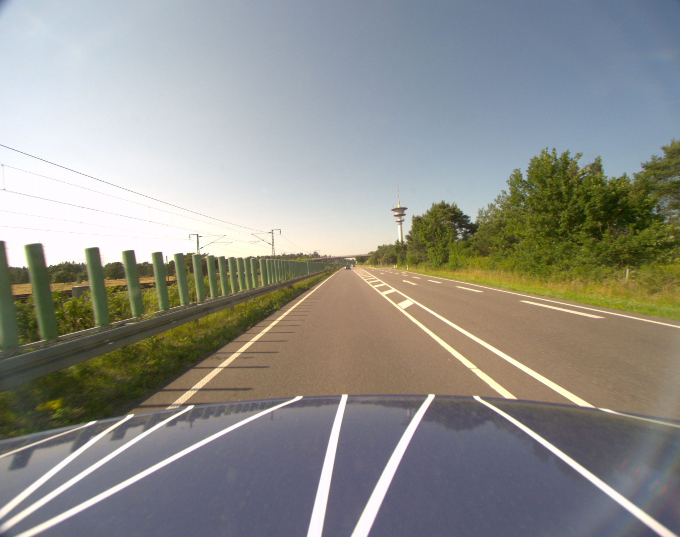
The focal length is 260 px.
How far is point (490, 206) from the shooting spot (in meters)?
41.8

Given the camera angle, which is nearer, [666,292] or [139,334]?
[139,334]

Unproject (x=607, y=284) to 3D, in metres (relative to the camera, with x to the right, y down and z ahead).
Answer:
(11.32, 0.69, 10.59)

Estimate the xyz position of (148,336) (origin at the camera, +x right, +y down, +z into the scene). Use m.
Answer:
(-3.30, 1.17, 4.49)

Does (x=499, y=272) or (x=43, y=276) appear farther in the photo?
(x=499, y=272)

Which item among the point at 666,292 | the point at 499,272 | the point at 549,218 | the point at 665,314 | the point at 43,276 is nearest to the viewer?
the point at 43,276

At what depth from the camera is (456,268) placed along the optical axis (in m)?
29.7

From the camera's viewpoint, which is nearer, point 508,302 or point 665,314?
point 665,314

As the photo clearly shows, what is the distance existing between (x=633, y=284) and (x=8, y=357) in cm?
1682

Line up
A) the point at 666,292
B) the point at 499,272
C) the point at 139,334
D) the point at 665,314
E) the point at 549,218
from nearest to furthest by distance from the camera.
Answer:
the point at 139,334 → the point at 665,314 → the point at 666,292 → the point at 549,218 → the point at 499,272

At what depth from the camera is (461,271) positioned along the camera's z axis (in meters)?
28.0

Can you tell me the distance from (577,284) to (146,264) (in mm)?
17017

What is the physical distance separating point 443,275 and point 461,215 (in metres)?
38.7

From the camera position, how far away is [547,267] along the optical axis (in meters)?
15.4

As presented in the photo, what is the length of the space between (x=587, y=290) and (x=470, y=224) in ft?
186

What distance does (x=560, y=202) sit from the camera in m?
15.8

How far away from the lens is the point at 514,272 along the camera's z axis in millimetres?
18472

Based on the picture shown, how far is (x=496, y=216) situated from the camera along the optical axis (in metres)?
38.7

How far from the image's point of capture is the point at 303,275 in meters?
21.9

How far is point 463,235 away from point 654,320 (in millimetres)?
69332

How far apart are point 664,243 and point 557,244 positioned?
4.17 meters

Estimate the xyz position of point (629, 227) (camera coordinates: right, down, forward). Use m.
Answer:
(13.49, -1.92, 11.65)

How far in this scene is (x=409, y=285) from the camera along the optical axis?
18672 millimetres
